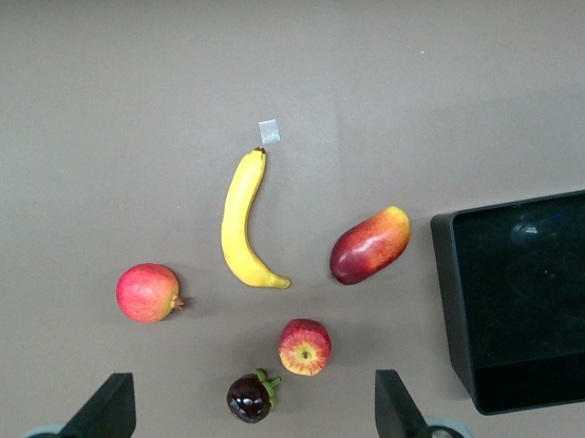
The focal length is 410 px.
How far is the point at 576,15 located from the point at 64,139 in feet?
2.299

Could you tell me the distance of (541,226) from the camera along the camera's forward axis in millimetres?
554

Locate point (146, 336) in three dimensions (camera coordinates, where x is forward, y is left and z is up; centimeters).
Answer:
(57.0, 20.7, -16.6)

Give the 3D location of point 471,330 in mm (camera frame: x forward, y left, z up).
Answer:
(564, -246, -154)

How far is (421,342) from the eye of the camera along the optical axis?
0.565 m

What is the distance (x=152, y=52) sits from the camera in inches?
21.70

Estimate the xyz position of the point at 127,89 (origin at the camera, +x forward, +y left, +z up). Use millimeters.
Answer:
(554, 226, 177)

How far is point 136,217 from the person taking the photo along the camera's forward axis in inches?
22.14

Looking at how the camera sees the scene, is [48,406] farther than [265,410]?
Yes

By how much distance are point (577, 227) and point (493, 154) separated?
0.149m

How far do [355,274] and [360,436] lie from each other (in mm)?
246

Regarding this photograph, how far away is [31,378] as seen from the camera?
1.888 ft

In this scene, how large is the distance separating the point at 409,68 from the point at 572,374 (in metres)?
0.444

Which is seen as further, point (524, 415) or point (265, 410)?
point (524, 415)

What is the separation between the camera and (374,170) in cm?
55.4

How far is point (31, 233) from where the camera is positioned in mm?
566

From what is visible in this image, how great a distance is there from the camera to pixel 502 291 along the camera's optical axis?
1.835 ft

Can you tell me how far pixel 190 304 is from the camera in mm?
567

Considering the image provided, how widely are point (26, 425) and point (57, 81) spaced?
1.630ft

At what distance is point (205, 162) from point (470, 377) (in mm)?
427
